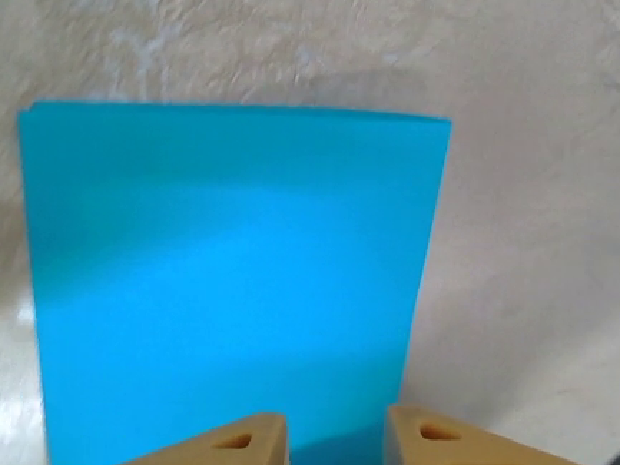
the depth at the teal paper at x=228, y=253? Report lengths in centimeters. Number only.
12.8
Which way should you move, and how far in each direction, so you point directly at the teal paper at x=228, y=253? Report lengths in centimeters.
left 2.4 and up 1.0
